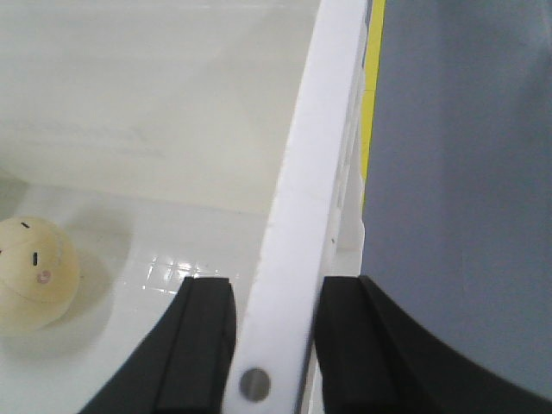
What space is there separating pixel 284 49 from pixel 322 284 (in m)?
0.136

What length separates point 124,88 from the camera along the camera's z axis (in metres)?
0.241

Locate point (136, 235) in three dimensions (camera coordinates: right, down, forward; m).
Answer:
(-0.134, 0.042, 0.414)

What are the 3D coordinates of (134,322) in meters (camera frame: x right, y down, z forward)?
(-0.111, 0.102, 0.337)

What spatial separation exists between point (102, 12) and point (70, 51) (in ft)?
0.130

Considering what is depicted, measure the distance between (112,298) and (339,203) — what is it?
0.281 metres

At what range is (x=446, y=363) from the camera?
72 millimetres

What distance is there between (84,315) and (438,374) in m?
0.339

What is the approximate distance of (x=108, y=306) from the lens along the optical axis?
34.5cm

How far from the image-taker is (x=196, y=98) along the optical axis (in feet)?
0.761

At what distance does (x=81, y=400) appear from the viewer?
0.357m

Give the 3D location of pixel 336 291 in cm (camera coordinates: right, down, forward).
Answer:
(1.4, 2.3, 10.0)

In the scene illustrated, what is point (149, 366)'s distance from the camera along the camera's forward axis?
2.98 inches

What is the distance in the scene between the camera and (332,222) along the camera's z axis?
4.46 inches

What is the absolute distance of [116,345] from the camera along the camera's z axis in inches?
12.93

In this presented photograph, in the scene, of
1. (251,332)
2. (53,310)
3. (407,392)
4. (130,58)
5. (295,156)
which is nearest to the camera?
(407,392)

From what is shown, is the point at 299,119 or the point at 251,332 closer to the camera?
the point at 251,332

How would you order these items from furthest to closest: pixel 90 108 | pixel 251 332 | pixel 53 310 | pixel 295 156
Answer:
pixel 53 310 > pixel 90 108 > pixel 295 156 > pixel 251 332

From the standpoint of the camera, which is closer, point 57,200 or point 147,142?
point 147,142

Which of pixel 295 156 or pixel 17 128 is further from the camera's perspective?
pixel 17 128

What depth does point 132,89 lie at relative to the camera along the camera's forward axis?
0.239 metres

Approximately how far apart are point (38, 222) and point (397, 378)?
36.3 centimetres

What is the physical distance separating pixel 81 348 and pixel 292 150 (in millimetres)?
297
